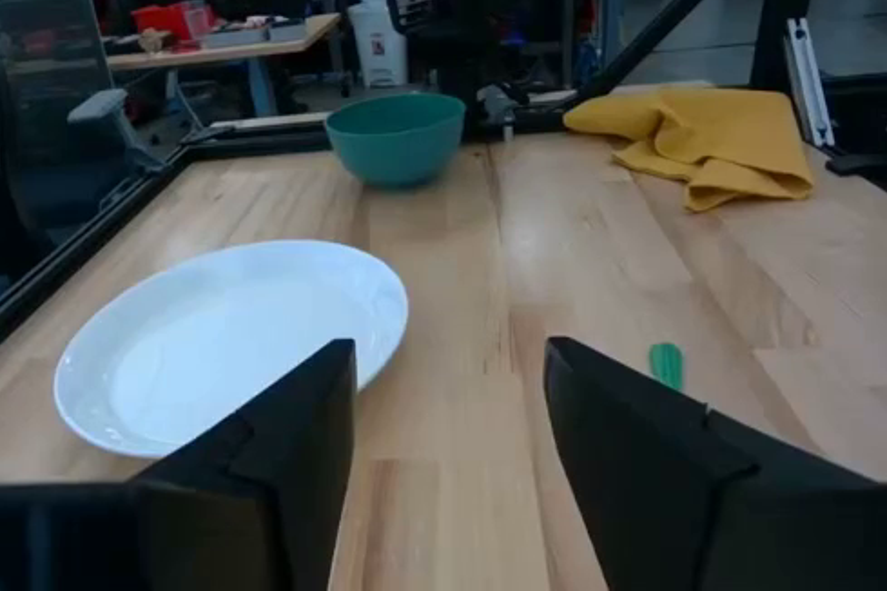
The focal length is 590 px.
Q1. Which direction, right or left, would a camera pan that heads toward the teal handle at (662,354)?
A1. right

Q2. Seen through the front of a slide of this image, which side holds the teal handle at (662,354), left or right?
A2. right

Q3. In photo terms, if a rope tied to the plate at (191,343) is pulled leftwards, does the plate at (191,343) move toward the centre or away from the centre?
A3. away from the centre

